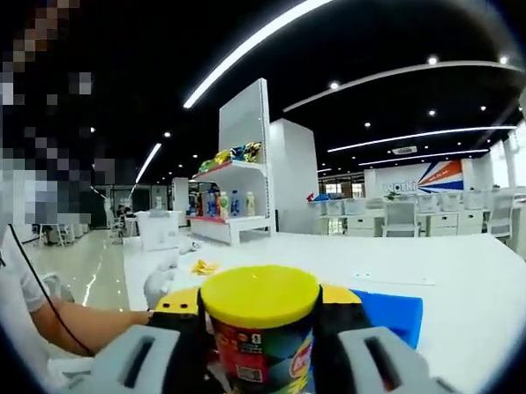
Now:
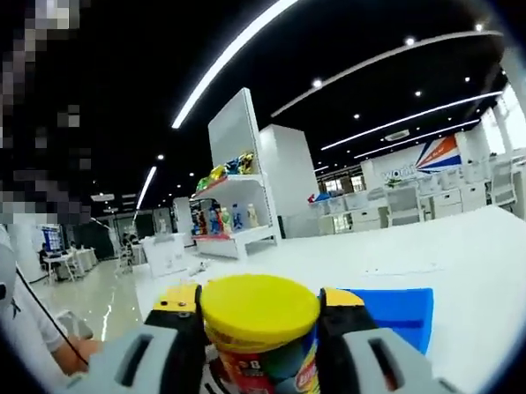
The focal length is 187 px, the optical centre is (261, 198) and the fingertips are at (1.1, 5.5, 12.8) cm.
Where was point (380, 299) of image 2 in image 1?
[371, 301]
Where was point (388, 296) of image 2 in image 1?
[379, 300]
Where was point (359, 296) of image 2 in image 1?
[356, 294]
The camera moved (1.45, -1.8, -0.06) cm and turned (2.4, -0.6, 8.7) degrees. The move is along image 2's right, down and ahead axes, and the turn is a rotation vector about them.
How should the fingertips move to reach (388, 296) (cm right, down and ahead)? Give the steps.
Same point in image 1: (379, 300)
Lens distortion: large, but it mostly cancels out here
Without the rotation = (379, 300) rotated by (-2.4, 0.6, -8.7) degrees = (400, 291)
Parallax in x = 400 - 388 = 12 px
Pixels from centre = 400 - 261 = 139 px
Depth = (focal length * move right - pixels from centre * move ahead) / parallax = (187 * 1.45 - 139 * (-0.06)) / 12 = (271.15 - (-8.34)) / 12 = 279.49 / 12 = 23.3 cm
Right of the camera ~ 22.1 cm
Down from the camera ~ 17.1 cm
From the fingertips = (right, down, depth) - fingertips = (22.1, 17.1, 23.3) - (1.1, 5.5, 12.8) = (21.0, 11.6, 10.5) cm
If I closed now, would that point be between the fingertips? no
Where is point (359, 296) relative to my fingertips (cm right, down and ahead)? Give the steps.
Same point in image 1: (356, 294)
Lens distortion: too large to triangulate
Depth ~ 28.2 cm
Right of the camera ~ 18.7 cm
Down from the camera ~ 18.7 cm
From the fingertips = (right, down, depth) - fingertips = (18.7, 18.7, 28.2) - (1.1, 5.5, 12.8) = (17.6, 13.2, 15.4) cm
If I closed now, would that point be between the fingertips? no
